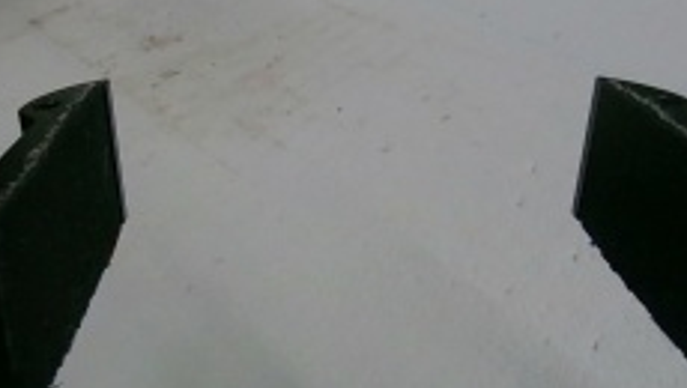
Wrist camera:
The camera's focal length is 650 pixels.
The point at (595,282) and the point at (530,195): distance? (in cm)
4.0 cm
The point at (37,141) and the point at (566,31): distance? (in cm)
28.8 cm
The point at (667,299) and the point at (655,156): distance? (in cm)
2.0 cm
